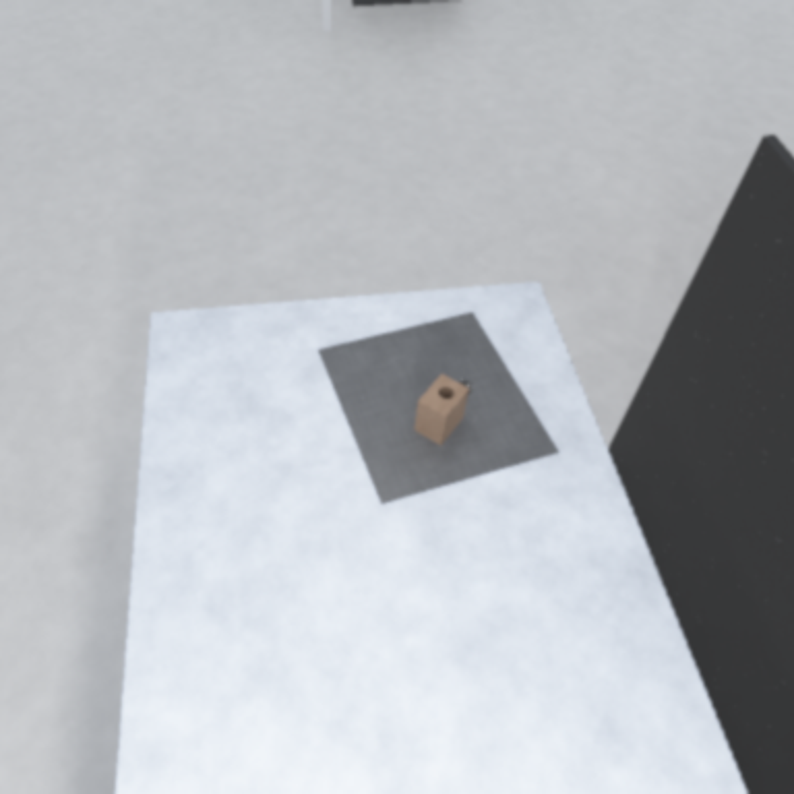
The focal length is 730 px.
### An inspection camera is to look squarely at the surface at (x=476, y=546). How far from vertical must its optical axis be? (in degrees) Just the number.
0

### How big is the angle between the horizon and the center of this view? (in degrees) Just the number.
51

